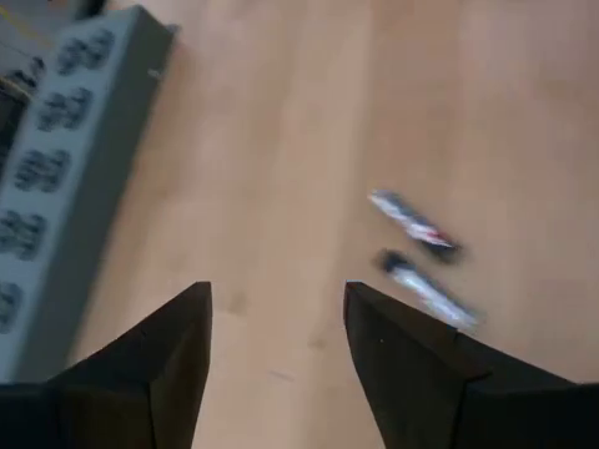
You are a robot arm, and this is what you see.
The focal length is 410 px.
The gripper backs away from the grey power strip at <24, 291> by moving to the right.
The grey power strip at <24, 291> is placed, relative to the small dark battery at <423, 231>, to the left in this shot.
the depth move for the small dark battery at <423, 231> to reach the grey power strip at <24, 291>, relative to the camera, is farther
